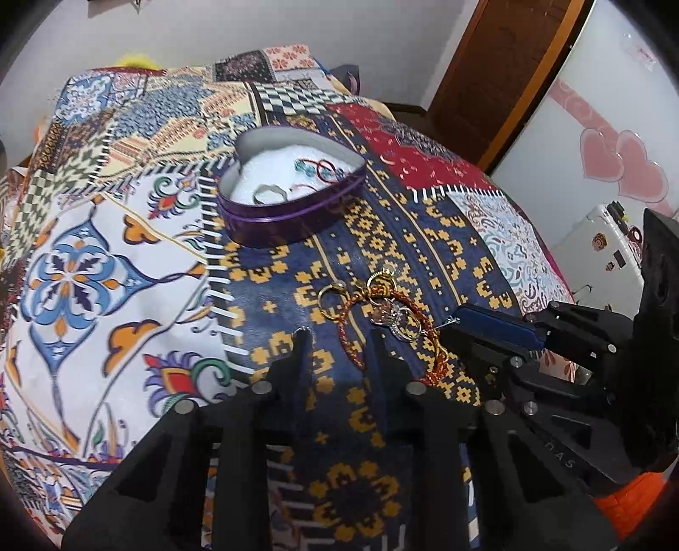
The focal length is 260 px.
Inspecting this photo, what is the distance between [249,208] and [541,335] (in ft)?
0.58

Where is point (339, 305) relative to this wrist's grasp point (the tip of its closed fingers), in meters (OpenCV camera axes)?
(0.000, -0.017, 0.012)

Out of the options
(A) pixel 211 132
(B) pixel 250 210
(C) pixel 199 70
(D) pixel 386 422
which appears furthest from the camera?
(C) pixel 199 70

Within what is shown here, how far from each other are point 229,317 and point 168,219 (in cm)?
9.1

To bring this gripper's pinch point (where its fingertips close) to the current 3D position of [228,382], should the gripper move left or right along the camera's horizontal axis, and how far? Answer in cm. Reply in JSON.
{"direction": "left", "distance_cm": 5.1}

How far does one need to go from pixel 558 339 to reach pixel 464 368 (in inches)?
2.46

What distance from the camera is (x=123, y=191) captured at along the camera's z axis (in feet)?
0.48

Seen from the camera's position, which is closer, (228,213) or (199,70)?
(228,213)

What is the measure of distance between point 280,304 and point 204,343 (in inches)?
1.80

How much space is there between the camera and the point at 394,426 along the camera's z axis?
63mm

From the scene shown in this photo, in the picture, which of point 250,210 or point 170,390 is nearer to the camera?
point 170,390

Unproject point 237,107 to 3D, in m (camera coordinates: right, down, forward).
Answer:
(-0.110, -0.177, 0.222)

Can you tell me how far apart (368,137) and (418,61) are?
187.2 cm

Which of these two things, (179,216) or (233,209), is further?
(179,216)

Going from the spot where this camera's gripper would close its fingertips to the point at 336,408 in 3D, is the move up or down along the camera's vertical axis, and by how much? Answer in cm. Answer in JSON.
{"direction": "down", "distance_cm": 2.8}

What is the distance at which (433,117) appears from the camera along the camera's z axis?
173.9 cm

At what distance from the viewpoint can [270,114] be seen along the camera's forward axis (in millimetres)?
234

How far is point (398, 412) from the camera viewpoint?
0.222 ft

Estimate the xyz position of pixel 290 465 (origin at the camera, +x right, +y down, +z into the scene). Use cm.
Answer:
(-2.1, 8.2, 8.8)

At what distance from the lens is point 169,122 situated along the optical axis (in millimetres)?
185

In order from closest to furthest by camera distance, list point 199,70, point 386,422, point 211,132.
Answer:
1. point 386,422
2. point 211,132
3. point 199,70

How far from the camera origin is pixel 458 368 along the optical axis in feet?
0.42

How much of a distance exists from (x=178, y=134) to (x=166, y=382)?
216mm

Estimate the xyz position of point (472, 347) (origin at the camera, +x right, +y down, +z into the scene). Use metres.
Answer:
(0.069, 0.039, 0.121)

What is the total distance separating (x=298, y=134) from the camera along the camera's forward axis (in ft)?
0.60

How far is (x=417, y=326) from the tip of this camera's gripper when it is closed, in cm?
4.6

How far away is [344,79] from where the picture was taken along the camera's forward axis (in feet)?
3.60
